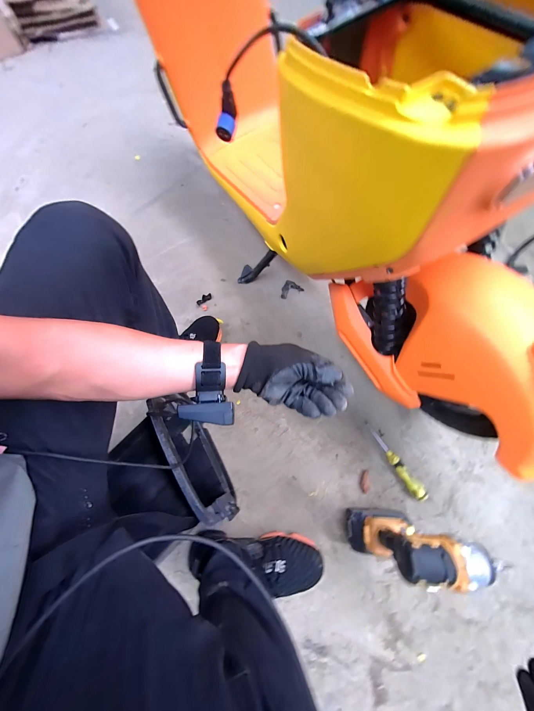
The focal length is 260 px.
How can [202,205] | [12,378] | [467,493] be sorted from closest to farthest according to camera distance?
[12,378], [467,493], [202,205]

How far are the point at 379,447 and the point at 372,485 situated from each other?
0.095 meters

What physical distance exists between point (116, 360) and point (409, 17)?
1.997 ft

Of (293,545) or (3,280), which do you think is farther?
(293,545)

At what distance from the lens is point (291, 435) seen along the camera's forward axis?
0.672 meters

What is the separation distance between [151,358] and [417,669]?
76.2 centimetres

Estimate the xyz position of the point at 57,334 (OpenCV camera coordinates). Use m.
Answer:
(-0.200, -0.020, 0.247)

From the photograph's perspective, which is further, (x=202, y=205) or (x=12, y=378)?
(x=202, y=205)

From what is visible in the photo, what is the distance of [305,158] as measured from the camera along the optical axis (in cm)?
40.6

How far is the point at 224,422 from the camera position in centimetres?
32.5

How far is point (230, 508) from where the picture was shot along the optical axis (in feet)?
1.571

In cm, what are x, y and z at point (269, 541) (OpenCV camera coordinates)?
(0.4, 37.1, 51.5)

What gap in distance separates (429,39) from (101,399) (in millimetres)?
692

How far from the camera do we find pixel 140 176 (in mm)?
1215

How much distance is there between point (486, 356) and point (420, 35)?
1.604 ft

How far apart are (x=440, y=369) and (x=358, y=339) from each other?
0.521ft

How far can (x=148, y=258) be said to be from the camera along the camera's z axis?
884mm

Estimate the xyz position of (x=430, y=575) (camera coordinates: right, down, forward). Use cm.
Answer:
(22.0, 29.5, 34.7)

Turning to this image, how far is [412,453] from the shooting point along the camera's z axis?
0.658 metres

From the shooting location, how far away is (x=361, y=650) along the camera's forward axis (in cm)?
50.8

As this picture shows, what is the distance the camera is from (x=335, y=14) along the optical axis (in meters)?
0.323

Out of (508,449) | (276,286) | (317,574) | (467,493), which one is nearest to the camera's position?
(508,449)

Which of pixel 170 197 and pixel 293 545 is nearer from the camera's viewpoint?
pixel 293 545
